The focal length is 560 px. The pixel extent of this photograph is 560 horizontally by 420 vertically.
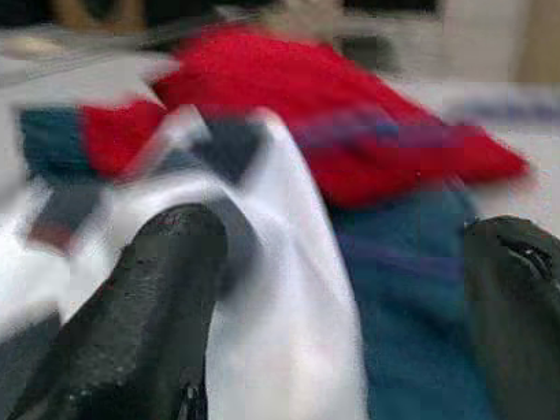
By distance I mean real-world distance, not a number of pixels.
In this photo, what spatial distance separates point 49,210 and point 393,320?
0.160 m

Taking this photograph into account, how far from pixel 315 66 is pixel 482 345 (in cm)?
31.3

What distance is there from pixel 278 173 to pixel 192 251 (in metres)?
0.117

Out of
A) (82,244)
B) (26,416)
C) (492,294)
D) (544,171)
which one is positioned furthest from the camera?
(544,171)

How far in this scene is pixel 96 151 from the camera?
37.2 cm

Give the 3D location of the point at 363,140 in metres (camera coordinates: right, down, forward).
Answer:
(0.052, -0.044, 0.343)

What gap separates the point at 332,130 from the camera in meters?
0.336

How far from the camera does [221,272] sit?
96 millimetres

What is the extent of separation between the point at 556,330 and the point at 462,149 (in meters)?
0.343

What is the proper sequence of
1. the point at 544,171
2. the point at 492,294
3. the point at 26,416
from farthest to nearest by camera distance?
the point at 544,171
the point at 492,294
the point at 26,416

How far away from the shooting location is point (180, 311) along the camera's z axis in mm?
69

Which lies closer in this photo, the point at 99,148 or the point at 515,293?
the point at 515,293

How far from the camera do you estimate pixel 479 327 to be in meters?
0.086

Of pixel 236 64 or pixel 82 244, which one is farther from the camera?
pixel 236 64

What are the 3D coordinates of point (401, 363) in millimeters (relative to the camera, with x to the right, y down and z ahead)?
(53, 66, 240)

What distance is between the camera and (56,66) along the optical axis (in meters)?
0.828

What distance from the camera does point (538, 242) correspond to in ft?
0.262

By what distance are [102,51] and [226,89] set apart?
0.614m

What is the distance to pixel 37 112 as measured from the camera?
1.226 feet

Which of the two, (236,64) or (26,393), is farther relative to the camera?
(236,64)

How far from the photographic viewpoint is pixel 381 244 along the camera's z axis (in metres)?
0.318

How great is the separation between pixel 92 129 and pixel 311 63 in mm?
156

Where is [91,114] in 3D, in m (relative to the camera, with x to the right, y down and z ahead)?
(-0.129, -0.066, 0.379)
